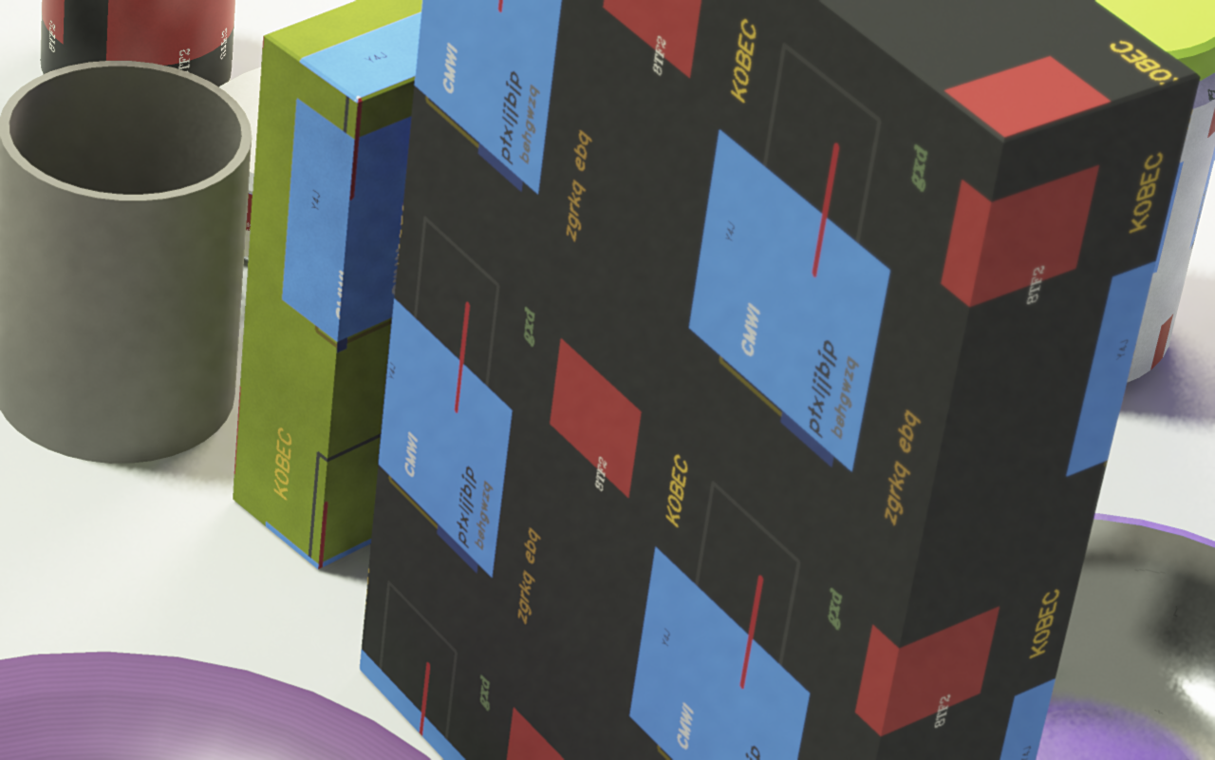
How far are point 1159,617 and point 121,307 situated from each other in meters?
0.320

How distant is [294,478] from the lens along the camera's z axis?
112.4 cm

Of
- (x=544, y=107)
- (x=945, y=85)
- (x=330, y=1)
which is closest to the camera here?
(x=945, y=85)

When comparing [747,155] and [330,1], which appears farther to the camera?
[330,1]

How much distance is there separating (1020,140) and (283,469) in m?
0.386

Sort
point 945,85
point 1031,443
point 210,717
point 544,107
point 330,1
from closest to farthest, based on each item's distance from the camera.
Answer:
point 945,85, point 1031,443, point 544,107, point 210,717, point 330,1

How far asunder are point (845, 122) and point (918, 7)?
3.0 centimetres

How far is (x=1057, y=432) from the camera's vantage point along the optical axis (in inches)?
34.10

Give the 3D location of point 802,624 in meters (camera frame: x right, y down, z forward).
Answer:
(0.046, 0.058, 0.906)

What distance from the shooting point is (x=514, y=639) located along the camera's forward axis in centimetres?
102.1

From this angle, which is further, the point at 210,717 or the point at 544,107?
the point at 210,717

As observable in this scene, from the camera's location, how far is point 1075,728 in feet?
3.637

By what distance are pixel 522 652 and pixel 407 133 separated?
14.9 centimetres

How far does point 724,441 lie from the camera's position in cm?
91.0

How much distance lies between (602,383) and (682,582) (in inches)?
2.09

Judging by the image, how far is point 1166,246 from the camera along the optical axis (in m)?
1.214

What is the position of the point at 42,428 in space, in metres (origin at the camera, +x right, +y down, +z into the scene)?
(-0.172, 0.015, 1.162)

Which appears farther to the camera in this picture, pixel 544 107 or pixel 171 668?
pixel 171 668

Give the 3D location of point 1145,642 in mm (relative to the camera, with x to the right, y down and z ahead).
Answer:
(159, 78, 1128)

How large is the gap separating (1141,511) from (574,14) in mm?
363

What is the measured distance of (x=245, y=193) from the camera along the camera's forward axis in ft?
3.743

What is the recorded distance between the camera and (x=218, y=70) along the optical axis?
51.73 inches

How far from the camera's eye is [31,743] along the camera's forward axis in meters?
1.044
